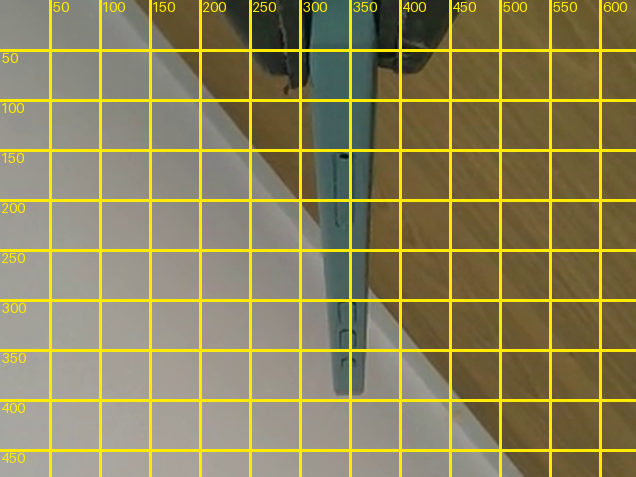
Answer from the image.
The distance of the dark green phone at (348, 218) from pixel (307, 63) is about 0.032 meters.
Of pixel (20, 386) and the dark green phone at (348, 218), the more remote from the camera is pixel (20, 386).
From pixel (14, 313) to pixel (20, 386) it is 0.046 meters.
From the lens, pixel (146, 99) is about 0.578 meters away.
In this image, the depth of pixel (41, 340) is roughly 0.444 meters.
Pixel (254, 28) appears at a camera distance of 0.078 meters.
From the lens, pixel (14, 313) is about 0.445 meters away.
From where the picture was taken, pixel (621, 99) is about 0.378 meters away.
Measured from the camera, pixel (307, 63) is 0.089 meters away.
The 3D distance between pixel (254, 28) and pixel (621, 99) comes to 0.342 meters.
